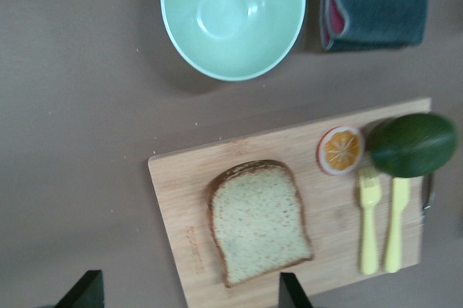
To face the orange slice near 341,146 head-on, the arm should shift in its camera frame up.
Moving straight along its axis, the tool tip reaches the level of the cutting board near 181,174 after 16.8 centimeters.
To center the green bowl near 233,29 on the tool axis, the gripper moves 3.1 centimeters right and 17.9 centimeters up.
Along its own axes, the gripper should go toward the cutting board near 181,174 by 2.2 centimeters left and 3.6 centimeters up.
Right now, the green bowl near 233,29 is 23.5 centimeters from the gripper tips.
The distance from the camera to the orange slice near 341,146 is 34.2 centimeters.
